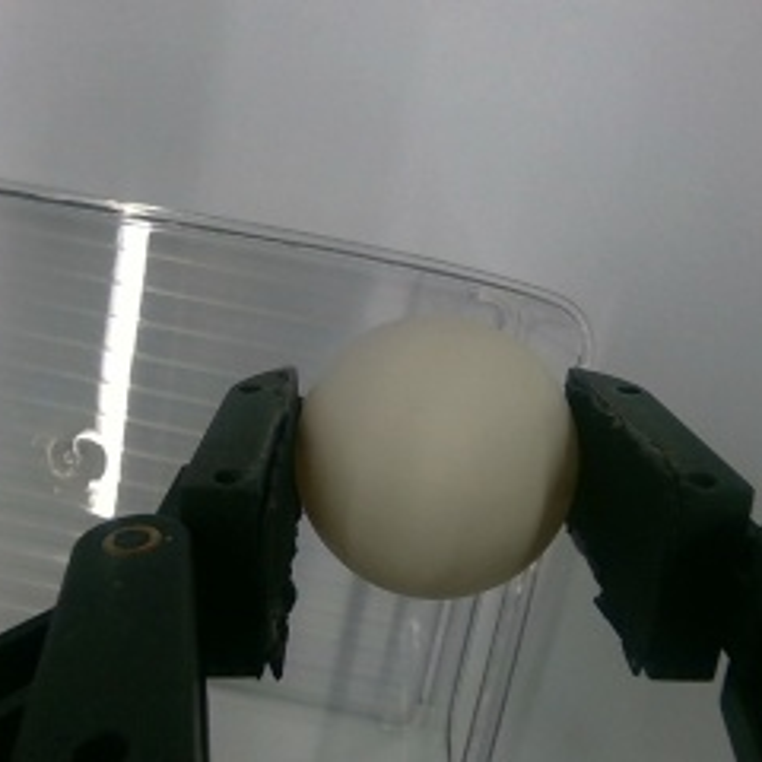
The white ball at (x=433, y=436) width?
34 millimeters
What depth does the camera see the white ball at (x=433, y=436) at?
78 millimeters
